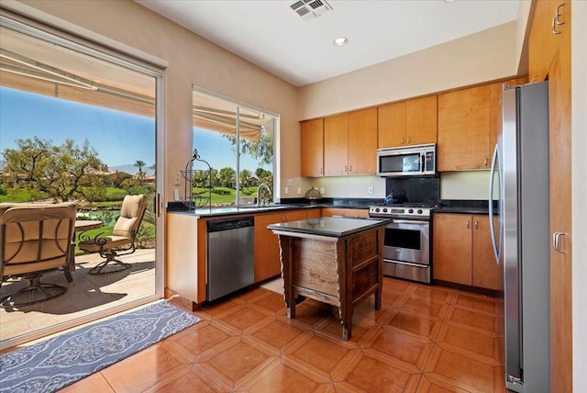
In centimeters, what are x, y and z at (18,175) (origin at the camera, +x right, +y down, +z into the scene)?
(-209, -16, 202)

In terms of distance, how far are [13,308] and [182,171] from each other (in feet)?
5.74

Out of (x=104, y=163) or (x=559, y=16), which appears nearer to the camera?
(x=559, y=16)

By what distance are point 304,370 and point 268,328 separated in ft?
1.97

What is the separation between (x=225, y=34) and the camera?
313 cm

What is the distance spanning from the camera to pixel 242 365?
180 centimetres

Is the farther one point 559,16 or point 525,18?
point 525,18

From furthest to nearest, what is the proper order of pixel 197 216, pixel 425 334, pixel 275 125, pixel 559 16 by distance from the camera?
pixel 275 125, pixel 197 216, pixel 425 334, pixel 559 16

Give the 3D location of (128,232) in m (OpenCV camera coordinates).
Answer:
(-1.67, 0.37, 2.70)

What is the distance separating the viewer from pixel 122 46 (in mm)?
2492

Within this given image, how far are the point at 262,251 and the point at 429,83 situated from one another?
3.03 meters

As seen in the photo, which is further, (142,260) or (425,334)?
(142,260)

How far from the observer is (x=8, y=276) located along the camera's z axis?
6.62ft

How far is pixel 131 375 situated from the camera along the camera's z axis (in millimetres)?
1703

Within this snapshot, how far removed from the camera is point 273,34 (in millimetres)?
3143

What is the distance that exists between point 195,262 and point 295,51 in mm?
2917

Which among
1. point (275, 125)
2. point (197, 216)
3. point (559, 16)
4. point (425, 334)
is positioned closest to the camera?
point (559, 16)

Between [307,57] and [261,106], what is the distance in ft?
3.10

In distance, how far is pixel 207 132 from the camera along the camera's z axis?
3.41m

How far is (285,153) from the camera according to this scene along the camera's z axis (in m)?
4.54

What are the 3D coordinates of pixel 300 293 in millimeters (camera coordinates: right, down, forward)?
(60, 843, 2318)

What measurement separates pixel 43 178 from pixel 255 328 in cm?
211

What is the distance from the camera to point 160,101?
284 cm
